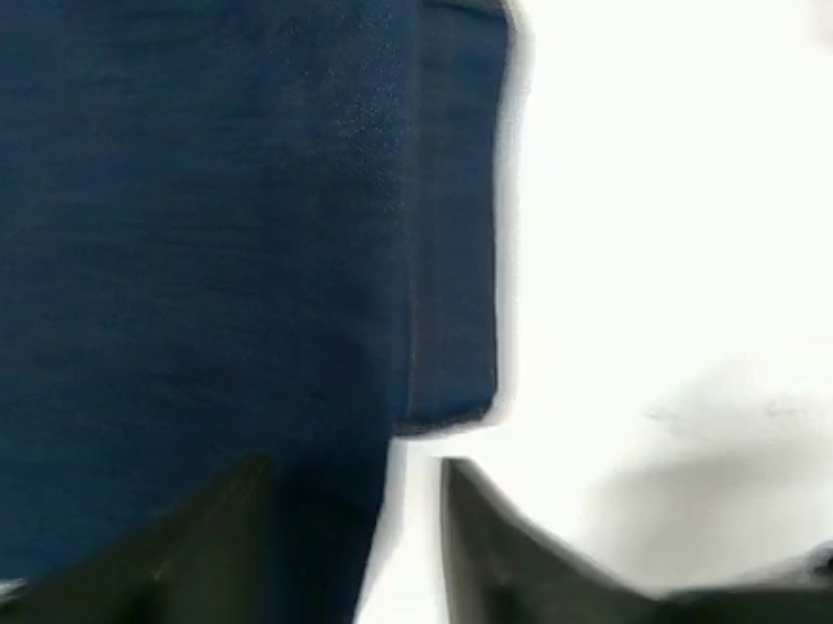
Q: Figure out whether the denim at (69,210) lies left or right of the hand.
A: left
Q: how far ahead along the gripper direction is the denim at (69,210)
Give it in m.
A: 0.129 meters
